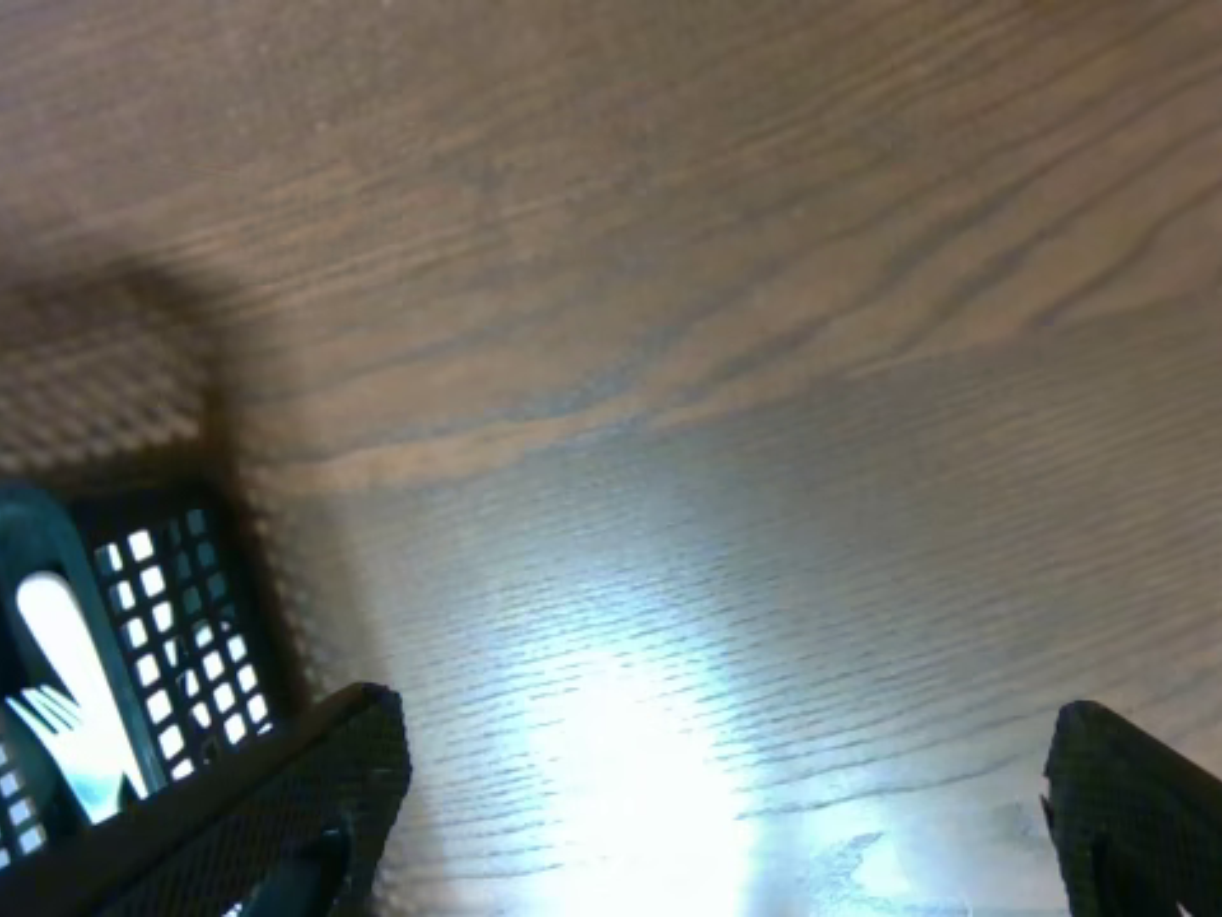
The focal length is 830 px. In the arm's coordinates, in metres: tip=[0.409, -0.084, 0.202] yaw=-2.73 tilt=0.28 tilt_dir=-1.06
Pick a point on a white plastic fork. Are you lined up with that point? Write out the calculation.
White plastic fork: at (92, 765)
Where the gripper would land: (740, 463)
Error right in the image ≈ -0.258 m
Error up in the image ≈ -0.123 m
Image right, in the arm's axes = (cos(yaw), sin(yaw)) = (cos(-2.73), sin(-2.73)) = (-0.916, -0.400)
Image up, in the arm's axes = (-sin(yaw), cos(yaw)) = (0.400, -0.916)
Move = error right × image right + error up × image up = -0.258 × (-0.916, -0.400) + (-0.123) × (0.400, -0.916) = (0.187, 0.216) m
New position = tip + move = (0.409, -0.084) + (0.187, 0.216) = (0.596, 0.132) m
Length of the move = √(0.187² + 0.216²) = 0.286 m
Lined up (within 0.02 m)? 0.286 ≥ 0.02, so no
